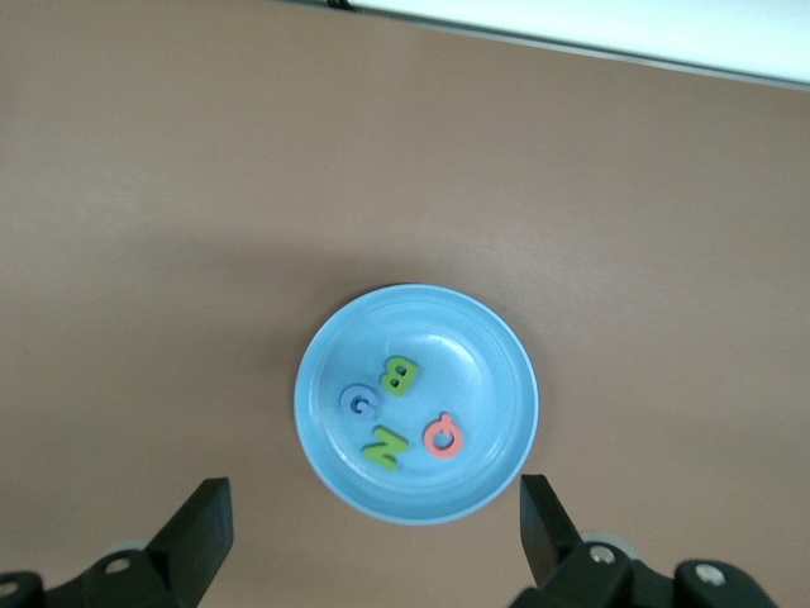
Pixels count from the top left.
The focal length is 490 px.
Input: Do we move right or left to line up with the blue plate at pixel [418, 399]?
Output: right
